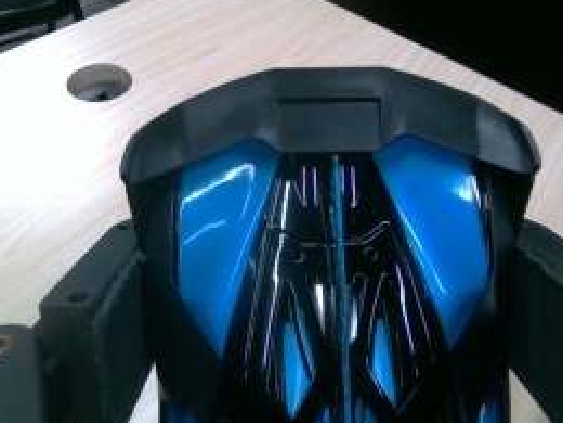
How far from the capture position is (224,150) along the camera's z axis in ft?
0.256

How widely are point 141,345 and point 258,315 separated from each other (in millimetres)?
22

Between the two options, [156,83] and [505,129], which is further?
[156,83]

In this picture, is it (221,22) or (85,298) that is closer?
(85,298)

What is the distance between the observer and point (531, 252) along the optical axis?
0.077 m

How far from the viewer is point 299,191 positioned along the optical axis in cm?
7.8

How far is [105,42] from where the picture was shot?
1.319 feet

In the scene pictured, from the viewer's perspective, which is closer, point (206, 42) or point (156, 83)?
point (156, 83)

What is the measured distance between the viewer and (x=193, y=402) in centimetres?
7.8

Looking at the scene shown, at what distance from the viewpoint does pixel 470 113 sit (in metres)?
0.078

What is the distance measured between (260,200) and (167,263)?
1.9cm

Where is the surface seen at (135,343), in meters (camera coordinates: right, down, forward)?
(-0.025, 0.022, 0.079)

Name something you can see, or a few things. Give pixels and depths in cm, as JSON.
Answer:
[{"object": "glossy blue-and-black plastic toy car", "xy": [328, 278], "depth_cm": 7.7}]

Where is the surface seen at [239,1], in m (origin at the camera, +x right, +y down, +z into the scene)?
(-0.043, -0.211, 0.471)

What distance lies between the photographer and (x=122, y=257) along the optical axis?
0.080 metres

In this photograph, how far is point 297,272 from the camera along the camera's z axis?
7.7 centimetres

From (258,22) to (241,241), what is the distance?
1.363ft

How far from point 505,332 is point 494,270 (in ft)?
0.038
